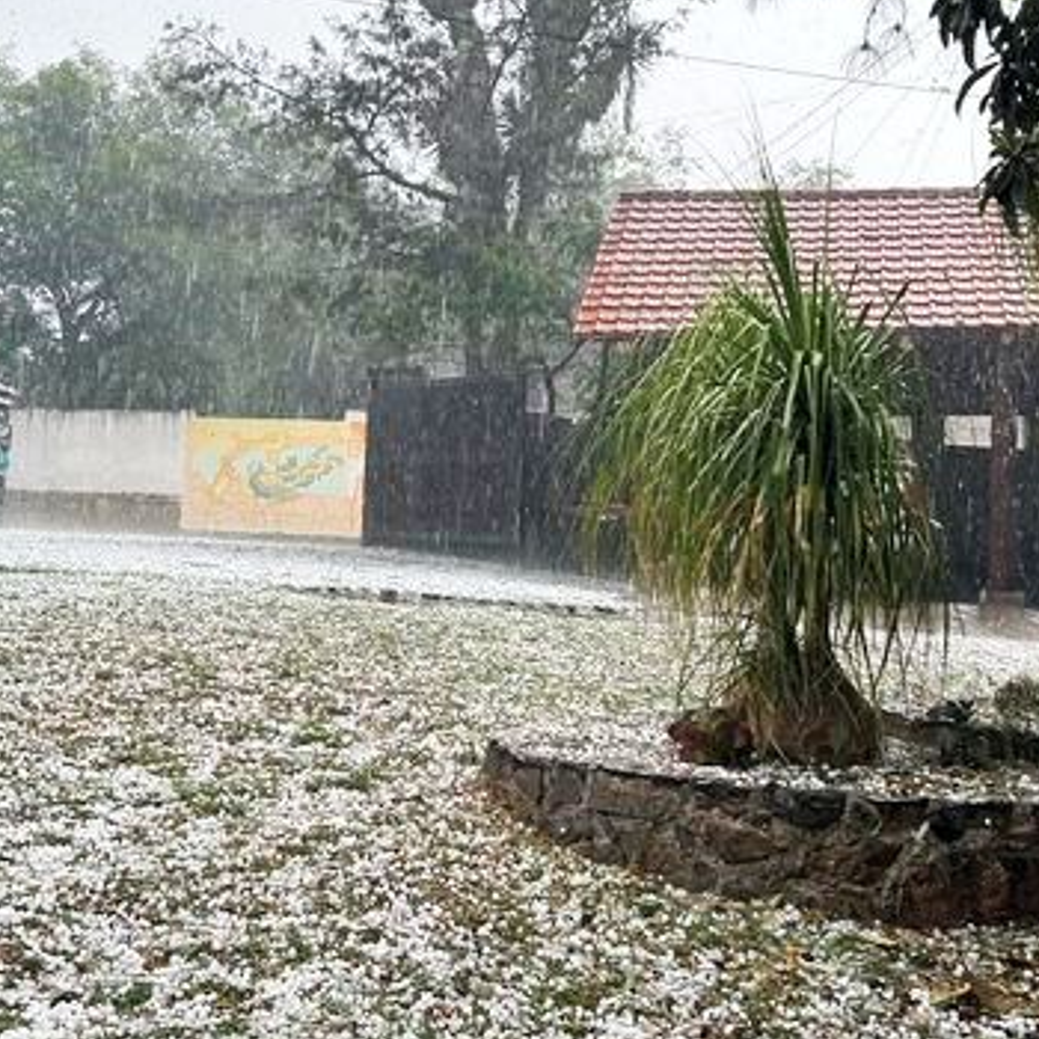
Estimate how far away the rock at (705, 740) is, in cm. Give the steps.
Edges: (667, 737), (752, 737)
Physical span ≈ 17.0 cm
Apparent span = 752 − 667 = 85 px
Focal length ≈ 1450 px
Distance from the camera = focal length × physical span / apparent span = 1450 × 17.0 / 85 = 290.0 cm
